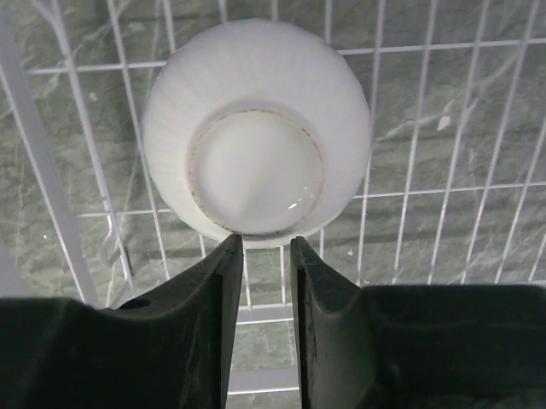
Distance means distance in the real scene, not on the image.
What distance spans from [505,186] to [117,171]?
293 millimetres

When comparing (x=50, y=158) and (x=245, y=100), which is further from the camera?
(x=50, y=158)

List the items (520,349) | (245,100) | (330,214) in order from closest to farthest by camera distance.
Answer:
(520,349) < (245,100) < (330,214)

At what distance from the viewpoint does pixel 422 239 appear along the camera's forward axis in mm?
281

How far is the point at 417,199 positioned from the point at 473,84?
90mm

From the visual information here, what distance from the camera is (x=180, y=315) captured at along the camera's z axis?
0.156 ft

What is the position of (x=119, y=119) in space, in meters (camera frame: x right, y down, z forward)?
(-0.109, -0.056, 0.227)

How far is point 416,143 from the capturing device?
9.60 inches

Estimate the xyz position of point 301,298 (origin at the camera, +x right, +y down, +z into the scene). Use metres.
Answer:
(0.007, 0.030, 0.104)

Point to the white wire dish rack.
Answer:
[409, 196]

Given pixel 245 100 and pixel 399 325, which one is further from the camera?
pixel 245 100

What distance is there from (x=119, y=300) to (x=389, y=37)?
29.6cm

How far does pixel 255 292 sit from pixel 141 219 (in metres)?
0.115

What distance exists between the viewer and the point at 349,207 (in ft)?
0.866

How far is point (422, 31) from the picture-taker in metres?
0.212

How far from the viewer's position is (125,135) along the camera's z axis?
0.232 metres

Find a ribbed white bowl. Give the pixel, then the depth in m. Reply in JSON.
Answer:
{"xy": [256, 128], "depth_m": 0.129}

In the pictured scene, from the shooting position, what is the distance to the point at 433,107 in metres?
0.233

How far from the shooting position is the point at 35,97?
0.218 m
